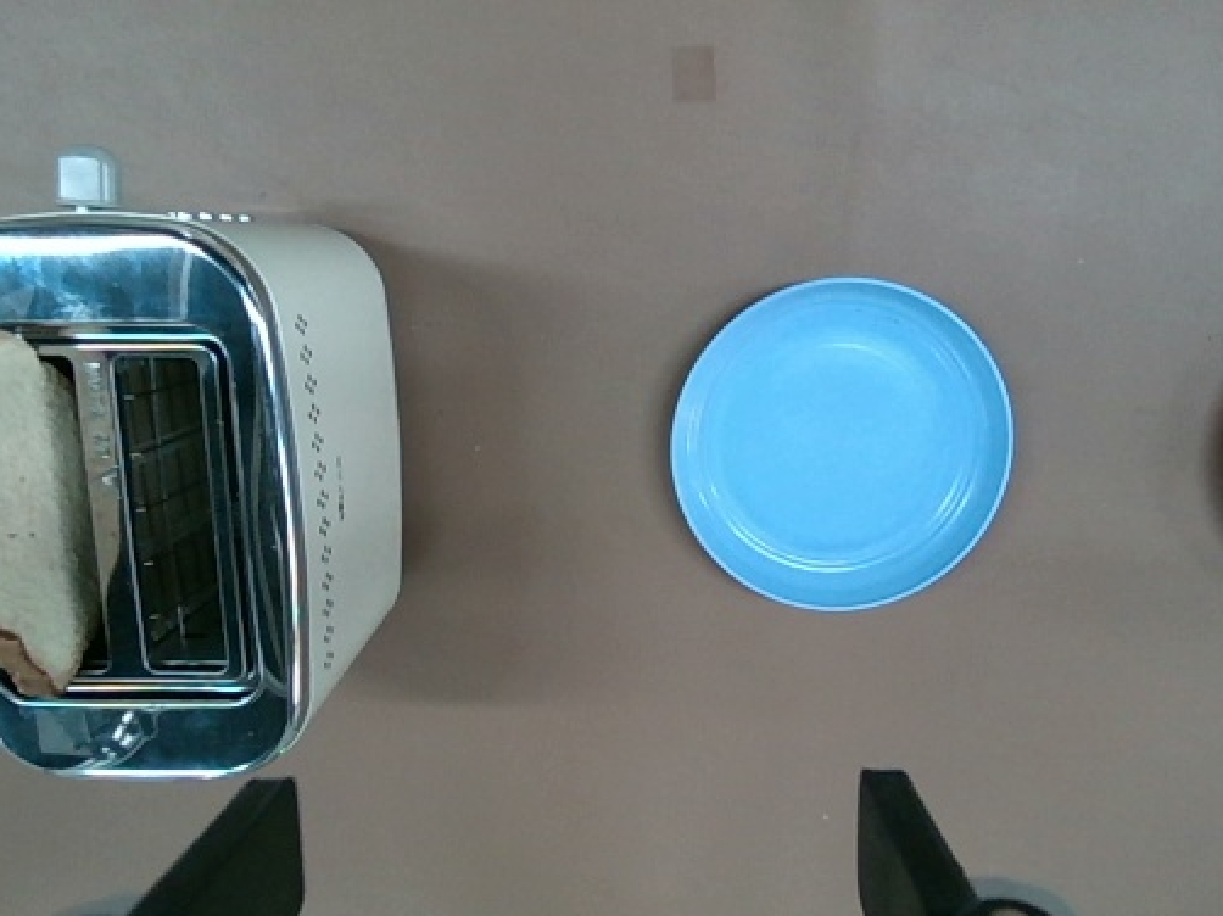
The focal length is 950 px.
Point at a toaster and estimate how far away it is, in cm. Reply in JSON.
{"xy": [218, 342], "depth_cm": 37.9}
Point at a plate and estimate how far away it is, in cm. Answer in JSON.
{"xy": [841, 429], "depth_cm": 56.2}
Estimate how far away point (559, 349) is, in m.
0.559
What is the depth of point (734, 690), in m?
0.605
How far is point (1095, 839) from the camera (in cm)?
62.5
